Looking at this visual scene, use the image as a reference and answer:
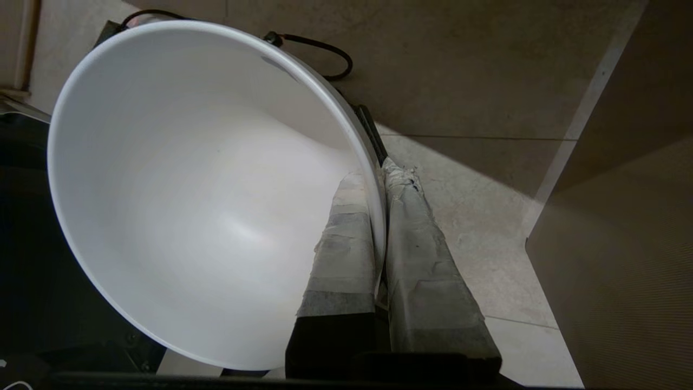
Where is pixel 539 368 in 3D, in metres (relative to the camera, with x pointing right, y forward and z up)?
(0.363, 0.653, -0.324)

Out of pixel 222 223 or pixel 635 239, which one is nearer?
pixel 222 223

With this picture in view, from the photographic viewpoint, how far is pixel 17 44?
3.070ft

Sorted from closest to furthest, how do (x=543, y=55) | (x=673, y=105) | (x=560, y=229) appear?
(x=673, y=105) → (x=560, y=229) → (x=543, y=55)

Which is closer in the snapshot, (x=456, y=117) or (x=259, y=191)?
(x=259, y=191)

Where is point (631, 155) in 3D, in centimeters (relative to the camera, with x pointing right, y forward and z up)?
(27.9, 33.9, 4.0)

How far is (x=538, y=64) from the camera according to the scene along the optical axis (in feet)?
1.882

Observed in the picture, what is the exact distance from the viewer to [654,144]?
307 mm

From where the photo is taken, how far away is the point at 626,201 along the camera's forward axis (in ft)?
1.033

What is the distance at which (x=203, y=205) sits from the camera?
0.164 metres

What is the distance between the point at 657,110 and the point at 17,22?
4.456ft

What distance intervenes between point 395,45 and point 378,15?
0.065 meters

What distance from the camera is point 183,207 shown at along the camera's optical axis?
16.1 centimetres

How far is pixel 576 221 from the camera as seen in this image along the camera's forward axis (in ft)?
1.329

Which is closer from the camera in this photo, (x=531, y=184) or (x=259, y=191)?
(x=259, y=191)

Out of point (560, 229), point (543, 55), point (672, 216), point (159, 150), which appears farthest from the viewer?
point (543, 55)

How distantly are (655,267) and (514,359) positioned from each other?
0.515 m

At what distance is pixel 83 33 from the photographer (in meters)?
0.897

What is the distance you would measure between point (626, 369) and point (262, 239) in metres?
0.249

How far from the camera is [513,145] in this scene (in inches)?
23.88

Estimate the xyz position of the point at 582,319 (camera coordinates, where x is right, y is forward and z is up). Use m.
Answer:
(0.207, 0.305, -0.108)

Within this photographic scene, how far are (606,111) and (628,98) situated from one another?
57 millimetres

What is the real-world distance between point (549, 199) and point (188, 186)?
55.7 cm
